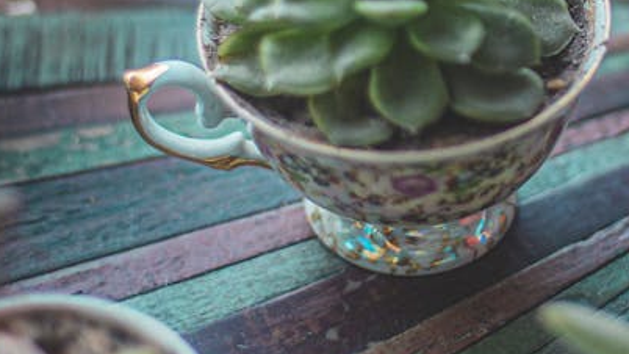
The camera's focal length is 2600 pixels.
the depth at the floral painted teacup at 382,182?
554 millimeters.
